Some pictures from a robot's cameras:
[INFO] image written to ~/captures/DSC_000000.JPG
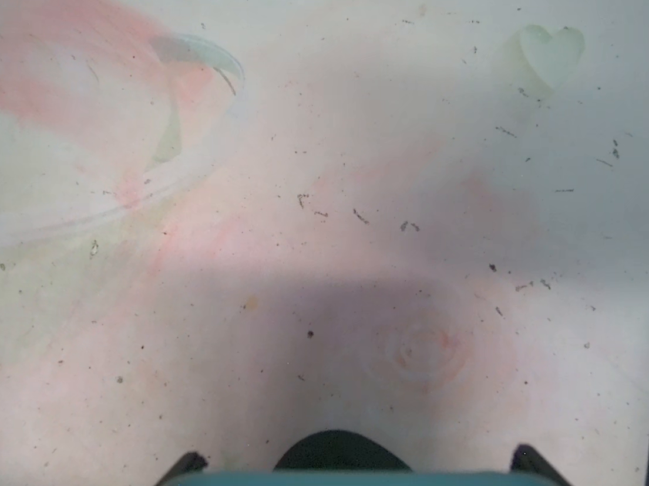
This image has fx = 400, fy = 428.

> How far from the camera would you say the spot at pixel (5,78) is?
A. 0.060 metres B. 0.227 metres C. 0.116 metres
B. 0.227 metres
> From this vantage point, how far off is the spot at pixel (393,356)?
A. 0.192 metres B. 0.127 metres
A. 0.192 metres
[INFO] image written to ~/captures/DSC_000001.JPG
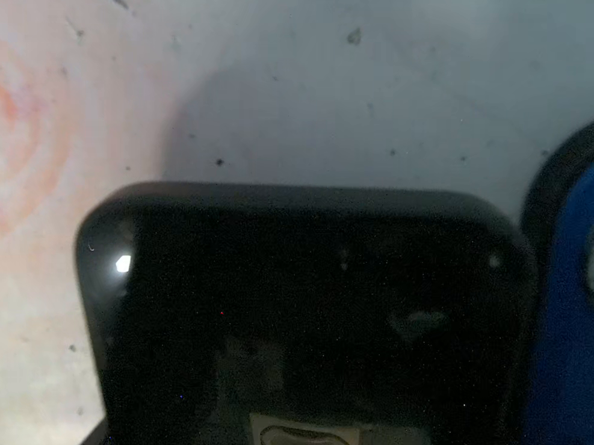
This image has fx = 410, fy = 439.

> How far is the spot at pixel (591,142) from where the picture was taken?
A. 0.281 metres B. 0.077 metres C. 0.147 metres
B. 0.077 metres
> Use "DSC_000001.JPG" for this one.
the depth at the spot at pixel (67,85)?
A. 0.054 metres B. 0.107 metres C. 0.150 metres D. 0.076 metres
D. 0.076 metres
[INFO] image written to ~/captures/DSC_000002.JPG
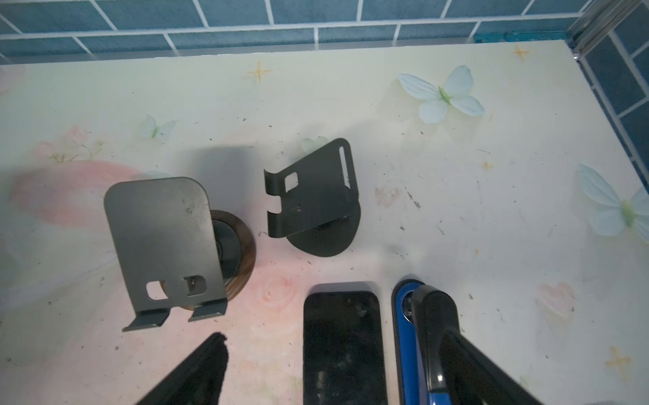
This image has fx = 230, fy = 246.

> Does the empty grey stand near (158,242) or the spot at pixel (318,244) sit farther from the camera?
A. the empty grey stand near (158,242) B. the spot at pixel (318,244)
B. the spot at pixel (318,244)
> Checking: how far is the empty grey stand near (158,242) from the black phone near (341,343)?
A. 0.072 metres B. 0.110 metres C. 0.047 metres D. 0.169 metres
D. 0.169 metres
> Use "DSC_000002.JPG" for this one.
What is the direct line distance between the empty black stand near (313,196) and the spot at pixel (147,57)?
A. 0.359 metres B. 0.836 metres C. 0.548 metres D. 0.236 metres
A. 0.359 metres
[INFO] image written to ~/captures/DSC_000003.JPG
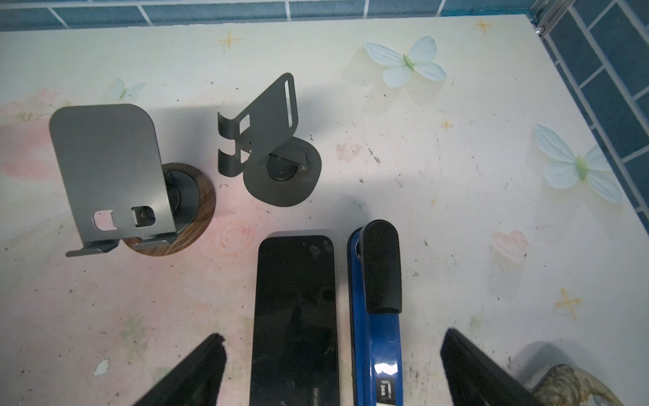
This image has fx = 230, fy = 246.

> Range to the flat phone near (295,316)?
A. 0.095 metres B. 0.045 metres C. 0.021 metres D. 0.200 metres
D. 0.200 metres
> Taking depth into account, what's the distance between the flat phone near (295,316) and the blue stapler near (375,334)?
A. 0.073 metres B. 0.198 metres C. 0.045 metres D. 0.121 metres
A. 0.073 metres
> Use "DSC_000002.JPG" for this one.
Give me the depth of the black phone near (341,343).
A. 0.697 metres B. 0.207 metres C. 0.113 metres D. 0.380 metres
B. 0.207 metres
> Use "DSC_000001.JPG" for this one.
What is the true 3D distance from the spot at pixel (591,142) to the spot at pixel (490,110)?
0.019 metres
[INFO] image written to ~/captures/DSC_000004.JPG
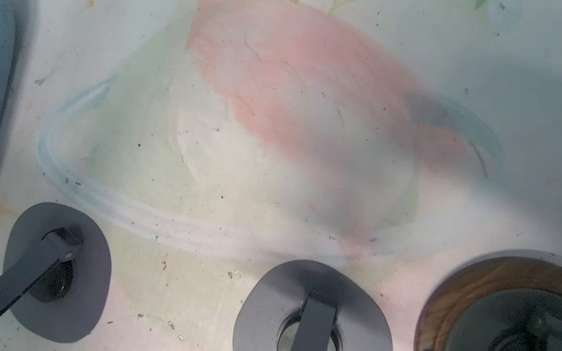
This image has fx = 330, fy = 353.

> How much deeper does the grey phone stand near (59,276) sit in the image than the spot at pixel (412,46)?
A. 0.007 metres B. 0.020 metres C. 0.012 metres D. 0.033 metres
D. 0.033 metres
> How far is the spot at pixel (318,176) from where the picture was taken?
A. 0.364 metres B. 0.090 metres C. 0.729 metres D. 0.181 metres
D. 0.181 metres
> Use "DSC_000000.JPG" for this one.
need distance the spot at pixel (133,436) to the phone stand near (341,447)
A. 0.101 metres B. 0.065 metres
A. 0.101 metres
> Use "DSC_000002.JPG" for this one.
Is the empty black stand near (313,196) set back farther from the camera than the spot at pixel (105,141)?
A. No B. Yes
A. No
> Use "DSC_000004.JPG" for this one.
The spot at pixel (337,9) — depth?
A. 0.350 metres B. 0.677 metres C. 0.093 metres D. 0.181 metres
D. 0.181 metres
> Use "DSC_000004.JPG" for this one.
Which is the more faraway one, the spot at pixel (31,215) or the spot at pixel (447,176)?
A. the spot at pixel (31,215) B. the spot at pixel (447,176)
A. the spot at pixel (31,215)
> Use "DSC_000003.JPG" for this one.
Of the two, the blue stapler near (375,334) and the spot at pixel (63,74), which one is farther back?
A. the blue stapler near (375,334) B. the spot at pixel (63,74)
B. the spot at pixel (63,74)
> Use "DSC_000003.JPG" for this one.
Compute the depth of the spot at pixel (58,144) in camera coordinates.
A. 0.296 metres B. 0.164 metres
B. 0.164 metres
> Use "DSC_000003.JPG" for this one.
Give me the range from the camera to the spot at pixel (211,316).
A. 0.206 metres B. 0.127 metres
A. 0.206 metres
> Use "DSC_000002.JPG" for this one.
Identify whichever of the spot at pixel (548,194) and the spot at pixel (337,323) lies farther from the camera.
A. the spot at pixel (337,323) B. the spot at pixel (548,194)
B. the spot at pixel (548,194)
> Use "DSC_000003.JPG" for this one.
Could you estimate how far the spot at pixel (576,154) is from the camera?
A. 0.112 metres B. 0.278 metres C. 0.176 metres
B. 0.278 metres
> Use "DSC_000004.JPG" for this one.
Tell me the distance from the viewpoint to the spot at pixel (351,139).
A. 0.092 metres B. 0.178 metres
B. 0.178 metres
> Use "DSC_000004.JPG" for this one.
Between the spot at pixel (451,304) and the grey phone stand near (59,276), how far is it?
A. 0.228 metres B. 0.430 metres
A. 0.228 metres
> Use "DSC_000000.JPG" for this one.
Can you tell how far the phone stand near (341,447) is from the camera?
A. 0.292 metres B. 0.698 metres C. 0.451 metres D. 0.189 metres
D. 0.189 metres
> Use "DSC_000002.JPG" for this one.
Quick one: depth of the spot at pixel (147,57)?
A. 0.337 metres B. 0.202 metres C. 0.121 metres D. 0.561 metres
A. 0.337 metres
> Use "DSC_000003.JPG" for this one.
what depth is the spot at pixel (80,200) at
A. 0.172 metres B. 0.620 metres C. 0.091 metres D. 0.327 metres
A. 0.172 metres
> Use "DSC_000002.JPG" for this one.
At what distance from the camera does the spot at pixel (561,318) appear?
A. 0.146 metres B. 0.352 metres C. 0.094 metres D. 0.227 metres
D. 0.227 metres
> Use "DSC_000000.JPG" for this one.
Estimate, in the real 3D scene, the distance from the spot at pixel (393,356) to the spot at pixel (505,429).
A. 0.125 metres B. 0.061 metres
B. 0.061 metres
